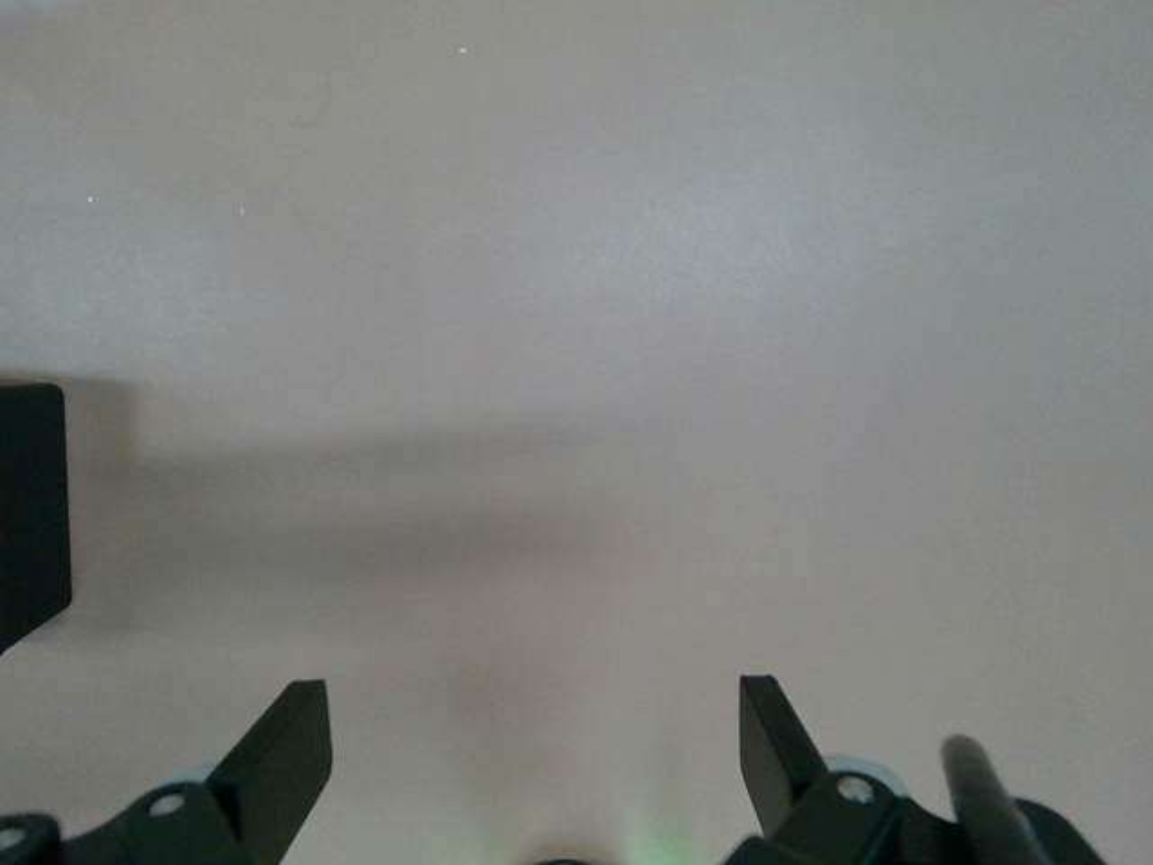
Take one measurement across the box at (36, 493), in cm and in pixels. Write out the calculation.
Physical size ≈ 21.9 cm
Edge pixels: (36, 384), (36, 629)
Apparent size = 629 − 384 = 245 px
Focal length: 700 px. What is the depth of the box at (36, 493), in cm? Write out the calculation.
Depth = focal length × physical size / apparent size = 700 × 21.9 / 245 = 62.6 cm
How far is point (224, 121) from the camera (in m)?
0.596
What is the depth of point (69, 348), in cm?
63.3
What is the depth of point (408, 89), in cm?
58.7
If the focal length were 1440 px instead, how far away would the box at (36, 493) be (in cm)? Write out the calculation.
Depth = focal length × physical size / apparent size = 1440 × 21.9 / 245 = 128.7 cm
